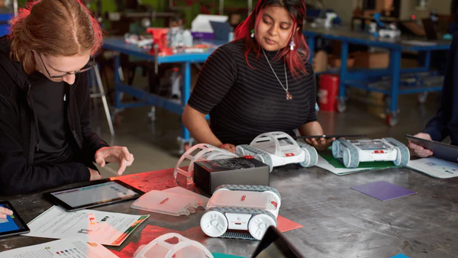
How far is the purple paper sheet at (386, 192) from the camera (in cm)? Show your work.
Opposite edges: (351, 187), (415, 192)
Actual size ≈ 20.9 cm
Apparent size = √((415 − 351)² + (192 − 187)²) = 64 px
Focal length ≈ 510 px
Depth = focal length × actual size / apparent size = 510 × 20.9 / 64 = 166.5 cm
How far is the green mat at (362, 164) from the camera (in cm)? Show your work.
Opposite edges: (318, 151), (396, 166)
Actual size ≈ 29.8 cm
Apparent size = √((396 − 318)² + (166 − 151)²) = 79 px
Depth = focal length × actual size / apparent size = 510 × 29.8 / 79 = 192.4 cm
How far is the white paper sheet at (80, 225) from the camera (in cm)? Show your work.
Opposite edges: (27, 223), (132, 232)
Actual size ≈ 28.0 cm
Apparent size = √((132 − 27)² + (232 − 223)²) = 105 px
Depth = focal length × actual size / apparent size = 510 × 28.0 / 105 = 136.0 cm
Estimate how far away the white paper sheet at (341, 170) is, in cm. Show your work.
Opposite edges: (318, 155), (367, 168)
Actual size ≈ 18.3 cm
Apparent size = √((367 − 318)² + (168 − 155)²) = 51 px
Depth = focal length × actual size / apparent size = 510 × 18.3 / 51 = 183.0 cm
